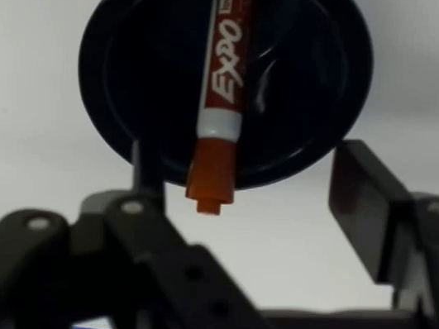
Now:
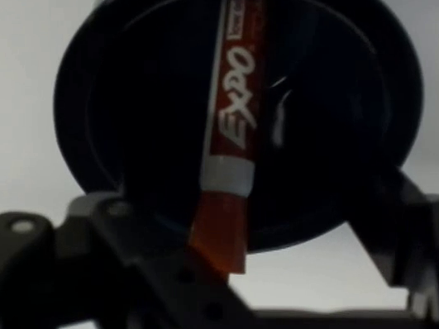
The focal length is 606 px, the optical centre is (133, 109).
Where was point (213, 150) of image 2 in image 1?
[208, 103]
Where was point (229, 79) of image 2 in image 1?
[220, 46]
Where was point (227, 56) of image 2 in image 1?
[219, 27]
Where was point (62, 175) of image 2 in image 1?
[87, 129]
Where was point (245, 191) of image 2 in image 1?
[234, 137]
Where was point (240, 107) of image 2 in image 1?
[229, 68]
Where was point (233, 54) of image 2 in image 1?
[224, 25]
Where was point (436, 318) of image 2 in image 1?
on the gripper
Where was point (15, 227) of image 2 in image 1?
on the gripper
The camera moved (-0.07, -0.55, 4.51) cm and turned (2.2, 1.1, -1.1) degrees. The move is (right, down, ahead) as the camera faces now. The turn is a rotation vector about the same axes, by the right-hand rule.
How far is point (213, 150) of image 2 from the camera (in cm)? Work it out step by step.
Match in image 1: (208, 103)
Lens distortion: small
With the camera's turn undone = (208, 103) rotated by (-2.2, -1.1, 1.1) degrees = (196, 128)
Parallax in y = 128 - 150 = -22 px
Pixels from centre = 128 - 109 = 19 px
Depth = (focal length * move down - pixels from centre * move ahead) / parallax = (606 * (-0.55) - 19 * 4.51) / (-22) = (-333.3 - 85.69) / (-22) = -418.99 / (-22) = 19.0 cm
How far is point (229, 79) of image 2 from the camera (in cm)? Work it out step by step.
Match in image 1: (220, 46)
Lens distortion: small
With the camera's turn undone = (220, 46) rotated by (-2.2, -1.1, 1.1) degrees = (209, 71)
Parallax in x = 209 - 229 = -20 px
Pixels from centre = 209 - 133 = 76 px
Depth = (focal length * move right - pixels from centre * move ahead) / parallax = (606 * (-0.07) - 76 * 4.51) / (-20) = (-42.42 - 342.76) / (-20) = -385.18 / (-20) = 19.3 cm
